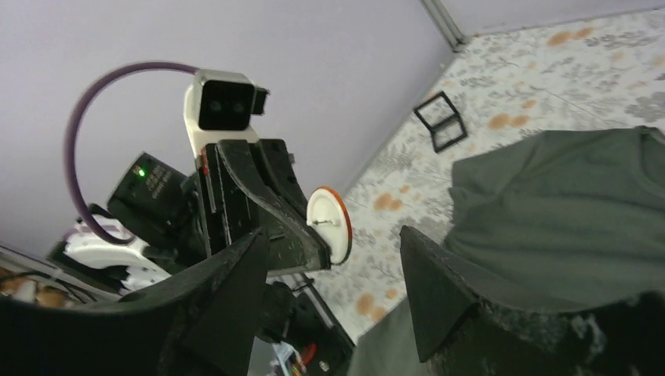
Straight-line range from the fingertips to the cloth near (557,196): 0.42 metres.
